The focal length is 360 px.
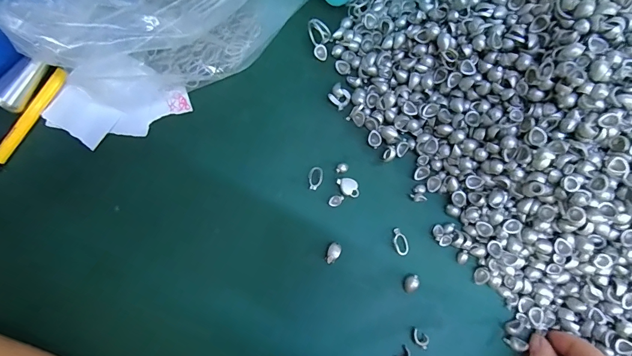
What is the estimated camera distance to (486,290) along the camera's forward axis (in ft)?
0.866

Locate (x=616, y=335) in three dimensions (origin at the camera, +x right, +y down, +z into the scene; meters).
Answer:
(0.205, 0.108, 0.246)

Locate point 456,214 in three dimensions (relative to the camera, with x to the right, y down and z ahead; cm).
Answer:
(10.6, 2.8, 27.0)

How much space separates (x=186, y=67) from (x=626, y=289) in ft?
1.157

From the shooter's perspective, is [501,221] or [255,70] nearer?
[501,221]

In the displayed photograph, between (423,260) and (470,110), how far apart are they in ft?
0.376

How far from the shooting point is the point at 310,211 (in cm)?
27.1

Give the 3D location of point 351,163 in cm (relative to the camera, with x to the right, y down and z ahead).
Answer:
(2.8, -1.1, 27.9)

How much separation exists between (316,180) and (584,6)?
207 millimetres

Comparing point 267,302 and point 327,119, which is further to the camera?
point 327,119

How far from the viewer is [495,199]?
0.844 ft

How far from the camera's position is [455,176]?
270 mm

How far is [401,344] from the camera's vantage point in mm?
253

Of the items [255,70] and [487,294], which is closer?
[487,294]

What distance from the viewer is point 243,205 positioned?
27.2cm

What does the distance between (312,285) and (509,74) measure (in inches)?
8.02

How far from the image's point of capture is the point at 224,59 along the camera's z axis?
11.38 inches

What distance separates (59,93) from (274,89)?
0.166m

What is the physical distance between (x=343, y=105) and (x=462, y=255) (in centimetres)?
14.5

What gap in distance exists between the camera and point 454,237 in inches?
10.45

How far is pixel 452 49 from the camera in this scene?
263 millimetres
